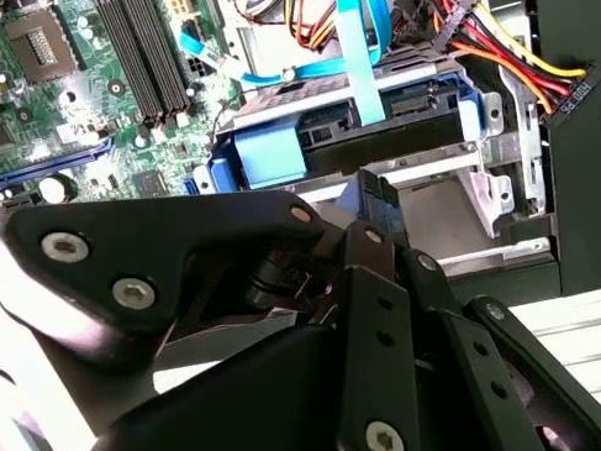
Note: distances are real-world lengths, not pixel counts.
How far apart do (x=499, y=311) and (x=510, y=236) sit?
0.283ft

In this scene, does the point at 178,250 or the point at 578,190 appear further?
the point at 578,190

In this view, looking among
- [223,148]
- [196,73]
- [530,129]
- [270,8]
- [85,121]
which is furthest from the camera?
[85,121]

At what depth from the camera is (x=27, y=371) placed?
0.230 feet

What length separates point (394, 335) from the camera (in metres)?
0.09

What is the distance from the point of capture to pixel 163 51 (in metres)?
0.32

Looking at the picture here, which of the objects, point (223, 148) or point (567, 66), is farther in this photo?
point (223, 148)

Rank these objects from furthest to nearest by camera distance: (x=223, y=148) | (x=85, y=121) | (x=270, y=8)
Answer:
(x=85, y=121) → (x=270, y=8) → (x=223, y=148)

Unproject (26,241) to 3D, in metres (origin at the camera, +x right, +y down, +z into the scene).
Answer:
(-0.039, 0.002, 0.072)

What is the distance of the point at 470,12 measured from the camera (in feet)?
0.52

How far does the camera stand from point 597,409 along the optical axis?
0.10 metres

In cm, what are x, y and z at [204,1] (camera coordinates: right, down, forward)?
(-6.1, -14.2, 31.7)

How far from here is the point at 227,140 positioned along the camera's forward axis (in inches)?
8.48

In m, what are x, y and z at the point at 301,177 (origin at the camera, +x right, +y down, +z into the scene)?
(0.001, -0.021, 0.212)

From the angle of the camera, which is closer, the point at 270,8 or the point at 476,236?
the point at 476,236

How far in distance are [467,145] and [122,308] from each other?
17.1cm

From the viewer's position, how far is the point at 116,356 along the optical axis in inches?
2.75

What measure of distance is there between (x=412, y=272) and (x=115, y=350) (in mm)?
75

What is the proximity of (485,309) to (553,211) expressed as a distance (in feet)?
0.30

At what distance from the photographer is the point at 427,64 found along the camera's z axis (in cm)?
19.7

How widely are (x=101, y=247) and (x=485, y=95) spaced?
6.20 inches

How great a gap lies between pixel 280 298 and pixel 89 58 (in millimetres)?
294

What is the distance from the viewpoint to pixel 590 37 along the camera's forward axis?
0.521 feet
